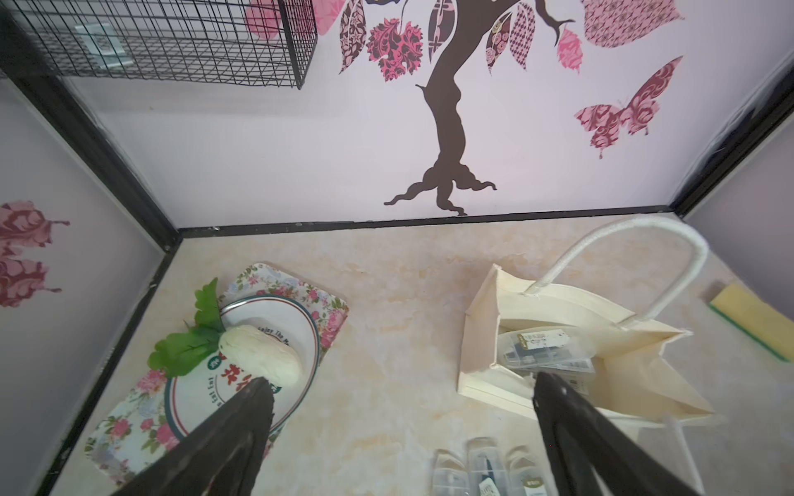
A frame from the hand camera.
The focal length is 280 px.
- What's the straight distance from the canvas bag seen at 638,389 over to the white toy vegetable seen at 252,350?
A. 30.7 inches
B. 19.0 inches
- B
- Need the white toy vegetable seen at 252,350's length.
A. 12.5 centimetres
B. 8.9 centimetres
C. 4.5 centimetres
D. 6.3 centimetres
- A
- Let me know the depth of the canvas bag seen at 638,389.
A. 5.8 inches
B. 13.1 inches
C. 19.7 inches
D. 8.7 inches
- B
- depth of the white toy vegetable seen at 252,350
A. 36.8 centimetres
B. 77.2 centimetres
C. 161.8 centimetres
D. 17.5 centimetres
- A
